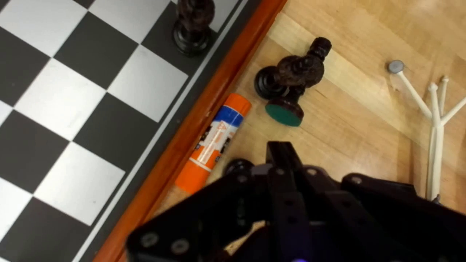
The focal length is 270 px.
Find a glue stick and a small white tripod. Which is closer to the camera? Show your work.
Glue stick: pixel (220, 131), depth ≈ 19.7 cm
Small white tripod: pixel (439, 118), depth ≈ 22.9 cm
Comparison: 19.7 < 22.9
Answer: glue stick
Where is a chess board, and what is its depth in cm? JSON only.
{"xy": [102, 86], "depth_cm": 18.0}
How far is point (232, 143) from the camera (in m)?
0.218
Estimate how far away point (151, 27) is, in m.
0.188
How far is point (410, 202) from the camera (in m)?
0.104
